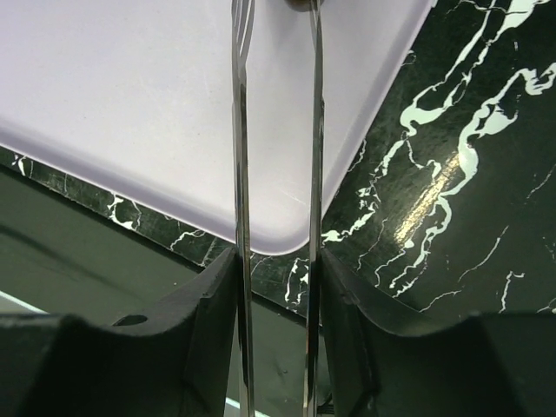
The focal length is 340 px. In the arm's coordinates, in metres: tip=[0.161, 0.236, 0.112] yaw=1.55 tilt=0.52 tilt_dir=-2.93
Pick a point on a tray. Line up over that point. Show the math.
Tray: pixel (116, 87)
Where the gripper would land: (297, 189)
Offset right in the picture ~ -0.122 m
Offset up in the picture ~ 0.069 m
Picture right, in the arm's axes = (cos(yaw), sin(yaw)) = (cos(1.55), sin(1.55)) = (0.021, 1.000)
Picture up, in the arm's axes = (-sin(yaw), cos(yaw)) = (-1.000, 0.021)
Move = offset right * picture right + offset up * picture up = -0.122 * (0.021, 1.000) + 0.069 * (-1.000, 0.021) = (-0.072, -0.121) m
New position = tip + move = (0.161, 0.236) + (-0.072, -0.121) = (0.089, 0.115) m
Distance to move = sqrt((-0.072)**2 + (-0.121)**2) = 0.141 m
Lined up before the move (within 0.02 m)? 0.141 >= 0.02, so no
